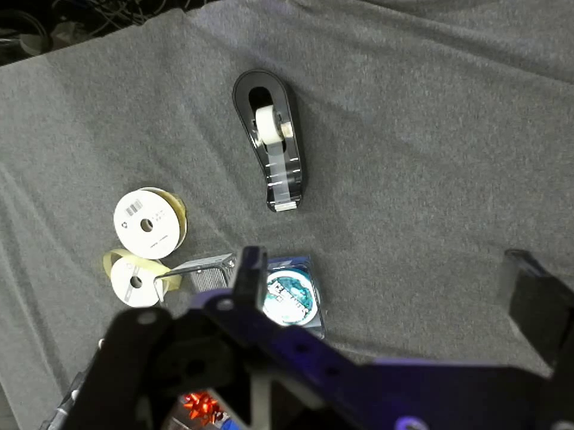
1. distance camera point column 58, row 71
No need to be exact.
61 centimetres
2. How far is point column 550, row 20 from me, looking through this camera? No need to be exact.
45 centimetres
3. Between point column 64, row 301 and point column 354, row 306, which is further from where the shot was taken?
Point column 64, row 301
